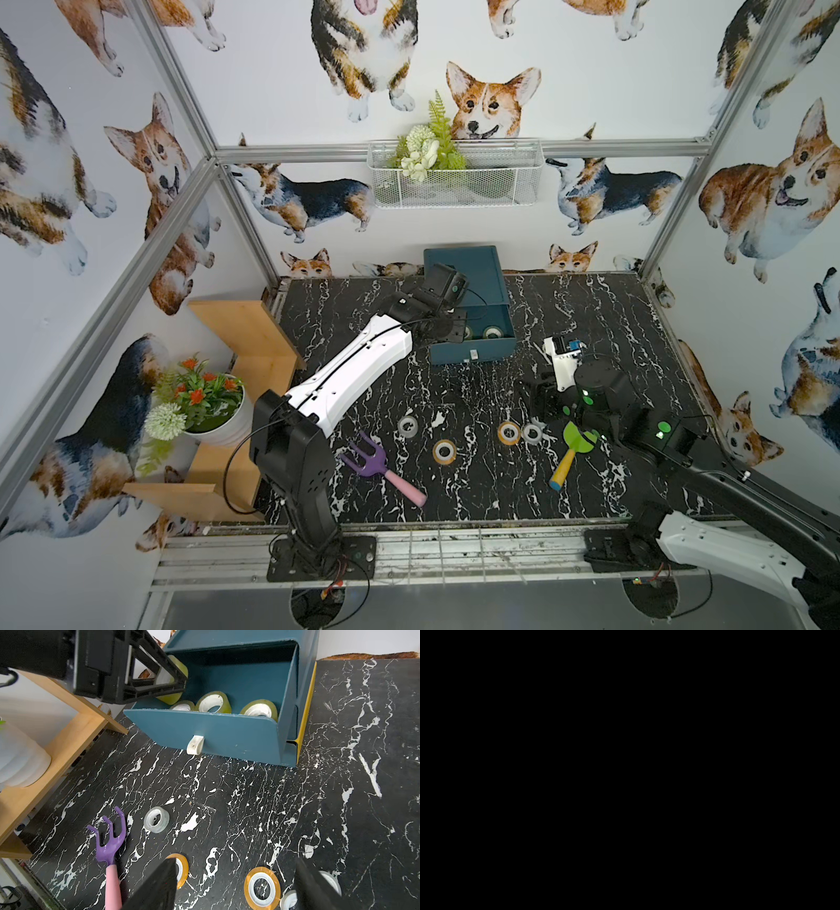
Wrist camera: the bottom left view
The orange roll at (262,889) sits 9 in from the gripper's fingertips.
